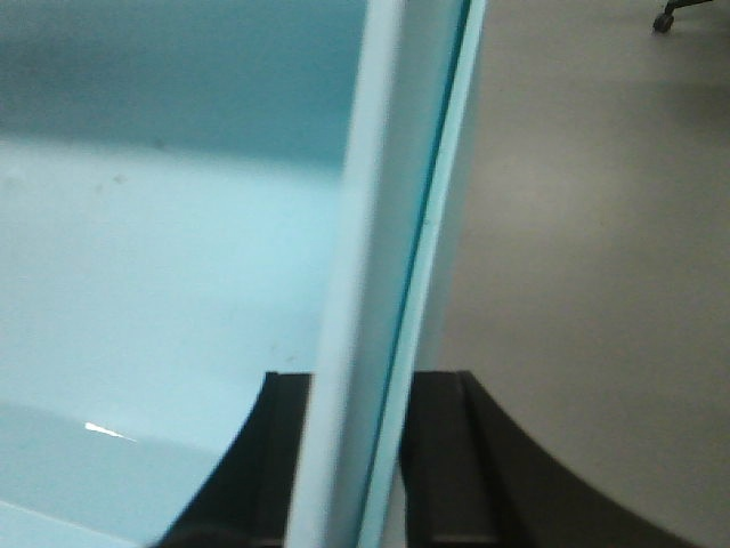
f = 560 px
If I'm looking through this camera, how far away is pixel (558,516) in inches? Roughly 3 inches.
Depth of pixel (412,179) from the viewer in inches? The depth is 4 inches.
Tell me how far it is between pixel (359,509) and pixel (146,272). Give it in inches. My estimate is 6 inches.
